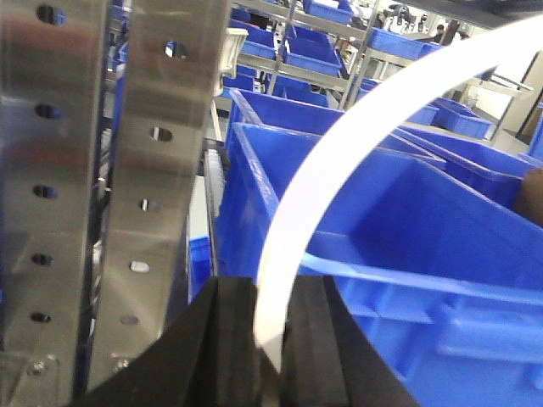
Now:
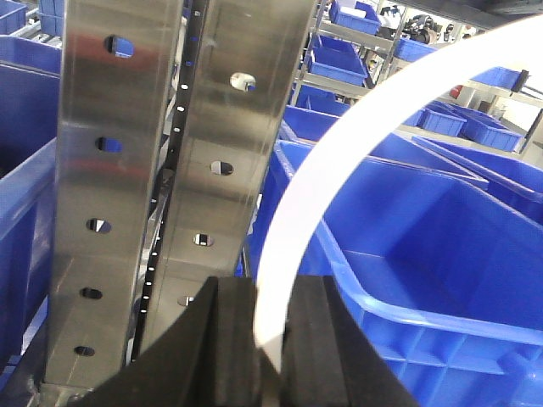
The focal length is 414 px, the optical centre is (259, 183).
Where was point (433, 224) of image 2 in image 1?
[394, 202]
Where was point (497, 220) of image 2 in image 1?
[449, 194]
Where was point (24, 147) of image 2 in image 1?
out of view
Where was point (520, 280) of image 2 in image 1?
[469, 249]
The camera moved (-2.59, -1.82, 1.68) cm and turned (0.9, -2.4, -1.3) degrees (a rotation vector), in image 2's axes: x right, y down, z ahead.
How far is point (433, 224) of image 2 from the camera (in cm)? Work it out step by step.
Same point in image 1: (394, 202)
Lens distortion: small
With the camera's turn undone = (394, 202) rotated by (-0.9, 2.4, 1.3) degrees = (413, 212)
Parallax in x = 413 - 433 = -20 px
Pixels from centre = 413 - 259 = 154 px
Depth = (focal length * move right - pixels from centre * move ahead) / parallax = (414 * (-2.59) - 154 * 1.68) / (-20) = (-1072.26 - 258.72) / (-20) = -1330.98 / (-20) = 66.5 cm
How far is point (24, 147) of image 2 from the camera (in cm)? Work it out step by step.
Same point in image 1: out of view, so can't triangulate
Estimated depth ≈ 59.7 cm
